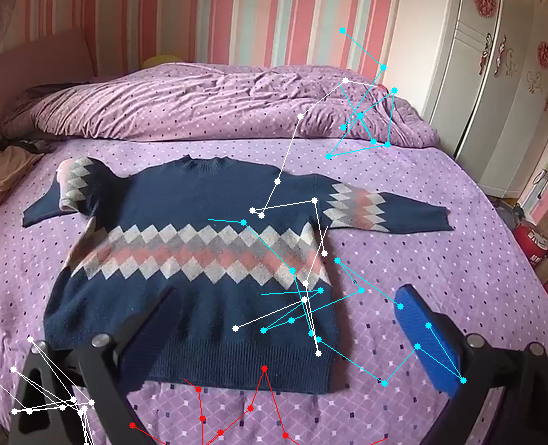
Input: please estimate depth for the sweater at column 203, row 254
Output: Estimated at 48.4 centimeters.
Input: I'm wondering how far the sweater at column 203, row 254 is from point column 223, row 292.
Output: The distance is about 9.6 centimeters.
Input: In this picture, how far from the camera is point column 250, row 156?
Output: Close to 77.8 centimeters.
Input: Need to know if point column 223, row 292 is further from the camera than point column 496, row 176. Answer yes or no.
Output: no
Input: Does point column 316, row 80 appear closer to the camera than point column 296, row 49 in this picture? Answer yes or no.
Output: yes
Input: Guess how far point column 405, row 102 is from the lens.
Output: The camera is 110.6 centimeters from point column 405, row 102.
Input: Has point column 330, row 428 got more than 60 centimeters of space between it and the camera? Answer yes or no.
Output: no
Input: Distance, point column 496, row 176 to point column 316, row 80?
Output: That's roughly 162.1 centimeters.
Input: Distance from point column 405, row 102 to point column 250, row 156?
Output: Best guess: 91.9 centimeters.
